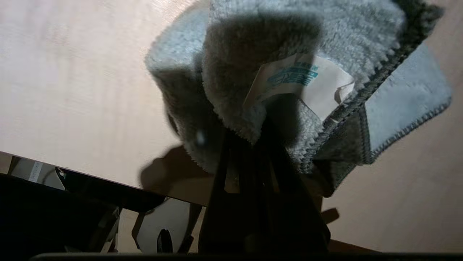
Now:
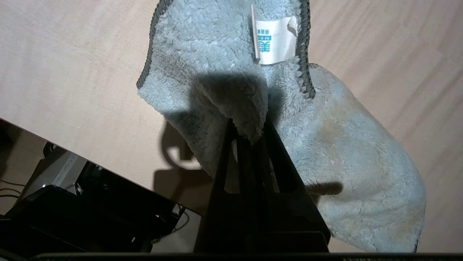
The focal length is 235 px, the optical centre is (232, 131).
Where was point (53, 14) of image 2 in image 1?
out of view
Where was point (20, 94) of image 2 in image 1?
out of view
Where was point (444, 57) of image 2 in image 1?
out of view
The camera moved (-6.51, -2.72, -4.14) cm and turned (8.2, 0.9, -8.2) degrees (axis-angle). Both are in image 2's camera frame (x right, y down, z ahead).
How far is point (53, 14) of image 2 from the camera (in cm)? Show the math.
In image 1: out of view, so can't triangulate
Estimated depth ≈ 16.0 cm
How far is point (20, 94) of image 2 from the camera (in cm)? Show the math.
In image 1: out of view, so can't triangulate
Estimated depth ≈ 16.5 cm
